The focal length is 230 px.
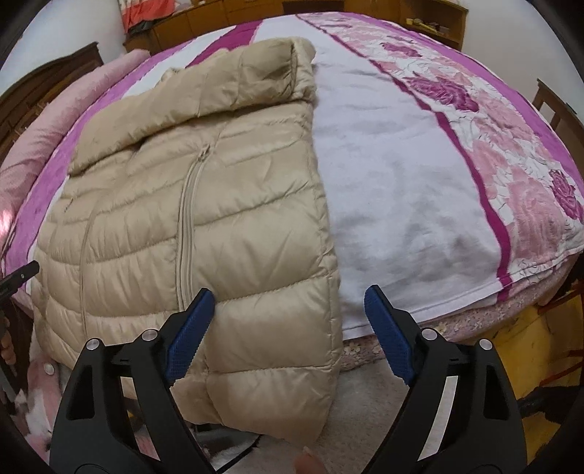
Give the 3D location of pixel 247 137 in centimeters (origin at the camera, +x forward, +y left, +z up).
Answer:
(17.2, 3.5, 8.0)

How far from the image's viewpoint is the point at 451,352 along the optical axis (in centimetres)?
5.6

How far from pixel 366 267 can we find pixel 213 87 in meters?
0.233

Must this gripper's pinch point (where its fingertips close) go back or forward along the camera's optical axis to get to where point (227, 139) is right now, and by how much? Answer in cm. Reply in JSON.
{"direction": "forward", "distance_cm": 4.8}

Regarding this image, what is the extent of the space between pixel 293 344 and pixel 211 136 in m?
0.187

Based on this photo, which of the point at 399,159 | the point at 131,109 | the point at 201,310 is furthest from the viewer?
the point at 131,109

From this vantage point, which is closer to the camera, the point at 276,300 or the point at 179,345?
the point at 179,345

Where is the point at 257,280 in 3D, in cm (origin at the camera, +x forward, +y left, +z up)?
(11.1, 1.6, -2.4)

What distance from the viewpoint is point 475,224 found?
0.391 ft

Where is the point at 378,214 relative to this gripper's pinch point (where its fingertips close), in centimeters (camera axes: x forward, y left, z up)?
(0.6, -5.7, 4.8)

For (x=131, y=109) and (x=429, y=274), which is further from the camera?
(x=131, y=109)

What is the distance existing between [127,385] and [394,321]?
0.632 feet

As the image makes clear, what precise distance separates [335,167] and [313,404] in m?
0.160

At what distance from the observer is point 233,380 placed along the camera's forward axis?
10.3 centimetres

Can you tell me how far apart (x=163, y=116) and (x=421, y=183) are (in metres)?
0.277

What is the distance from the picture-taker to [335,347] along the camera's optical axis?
101mm

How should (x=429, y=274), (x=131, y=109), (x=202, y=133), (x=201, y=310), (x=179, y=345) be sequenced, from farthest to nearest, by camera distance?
(x=131, y=109) → (x=202, y=133) → (x=429, y=274) → (x=201, y=310) → (x=179, y=345)

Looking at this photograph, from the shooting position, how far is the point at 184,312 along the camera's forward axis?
90mm

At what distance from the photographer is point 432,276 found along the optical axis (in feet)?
0.399

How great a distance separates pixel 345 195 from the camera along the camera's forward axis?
146 millimetres

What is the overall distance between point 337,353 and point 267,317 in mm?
42

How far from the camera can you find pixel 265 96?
0.191 metres

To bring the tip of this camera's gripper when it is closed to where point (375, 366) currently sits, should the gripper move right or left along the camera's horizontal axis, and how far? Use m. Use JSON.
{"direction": "right", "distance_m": 0.055}

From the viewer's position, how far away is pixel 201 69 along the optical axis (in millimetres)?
208

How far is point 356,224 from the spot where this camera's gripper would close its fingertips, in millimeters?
59

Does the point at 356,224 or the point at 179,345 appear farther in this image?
the point at 356,224

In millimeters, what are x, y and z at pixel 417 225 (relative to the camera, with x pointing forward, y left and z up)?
(127, -84, 5)
